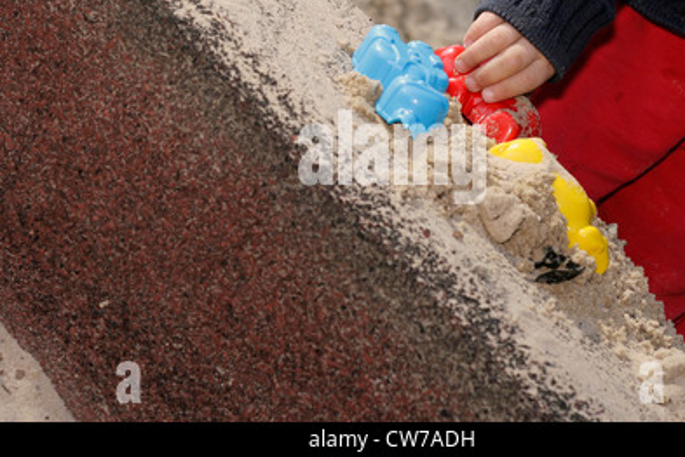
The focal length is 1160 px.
Input: Estimate the distance from the camera to the plastic sand toy located at (565,204). Give it in mm.
Output: ~742 millimetres
Input: For this image, determine the depth of the blue plastic sand mold located at (405,79). Give it in mm.
Output: ~744 millimetres
Input: what's the real distance the blue plastic sand mold located at (405,79) to the plastic sand toy located at (565,204)
Give it in mm.
Output: ~131 millimetres
Input: how far away is pixel (522,152) from the camera in this shot
Give it in mm.
Output: ~749 millimetres
Input: How far away from the viewer does pixel (119,161) sit? Give it in mm.
Output: ~705 millimetres
Input: Distance of pixel (246,89) from camera < 860 millimetres? Return a boolean.
Output: true
Input: What's the spatial distance between pixel (478,248) and pixel (246,89)? Give it in mm.
Output: ~166 millimetres
